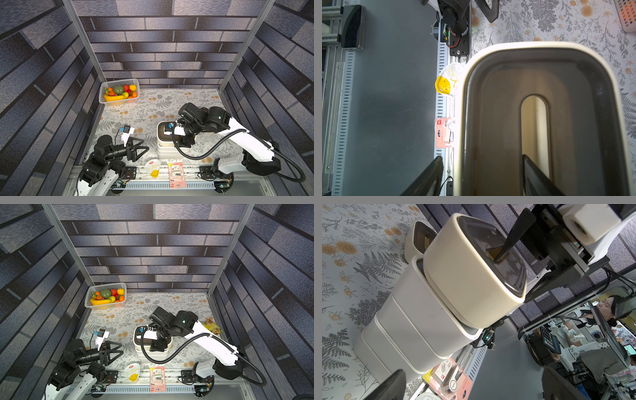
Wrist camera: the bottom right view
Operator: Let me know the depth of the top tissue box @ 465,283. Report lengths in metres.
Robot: That's 0.135 m.
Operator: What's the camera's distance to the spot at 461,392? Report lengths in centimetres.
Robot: Approximately 38.6 cm.
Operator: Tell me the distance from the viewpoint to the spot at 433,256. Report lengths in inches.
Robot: Somewhere near 5.5 in.
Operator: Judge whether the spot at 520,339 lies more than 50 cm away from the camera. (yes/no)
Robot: yes
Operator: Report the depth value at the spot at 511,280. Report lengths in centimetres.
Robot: About 14.5 cm.
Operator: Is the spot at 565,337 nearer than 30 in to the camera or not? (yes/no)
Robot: no
